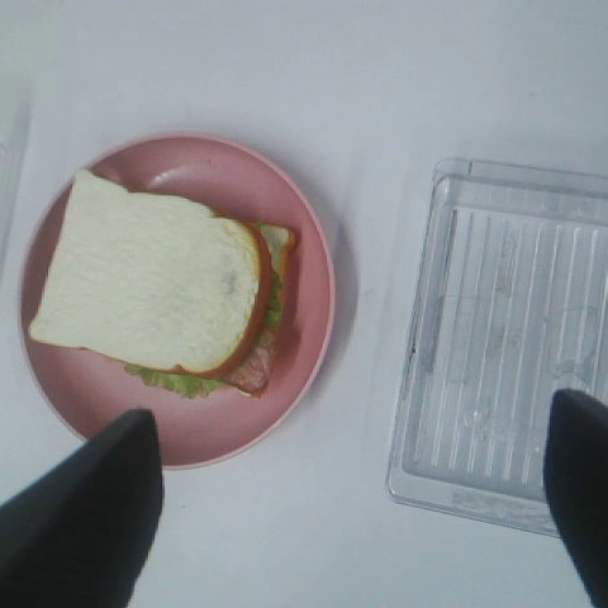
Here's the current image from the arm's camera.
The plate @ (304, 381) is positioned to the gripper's left.
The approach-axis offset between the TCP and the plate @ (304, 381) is 24 cm.
